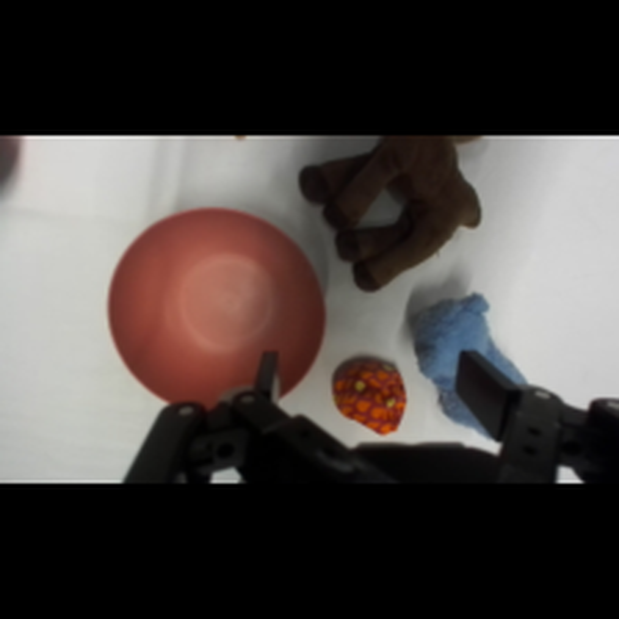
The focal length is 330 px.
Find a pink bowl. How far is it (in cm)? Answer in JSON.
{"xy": [197, 302], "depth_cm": 32.8}
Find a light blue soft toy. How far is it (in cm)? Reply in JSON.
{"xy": [446, 330], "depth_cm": 27.5}
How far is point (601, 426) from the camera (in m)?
0.102
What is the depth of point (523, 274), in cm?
34.0
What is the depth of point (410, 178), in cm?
26.7
